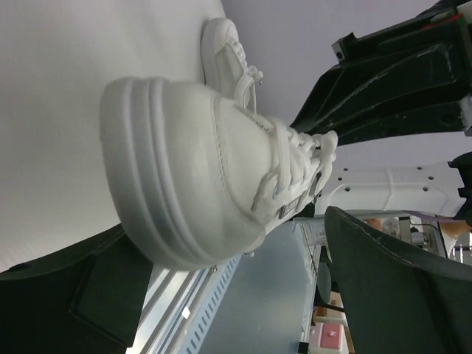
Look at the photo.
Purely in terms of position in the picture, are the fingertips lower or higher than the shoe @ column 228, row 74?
The fingertips are lower in the picture.
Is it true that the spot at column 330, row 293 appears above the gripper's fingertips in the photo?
No.
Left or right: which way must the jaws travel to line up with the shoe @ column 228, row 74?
Hmm, left.
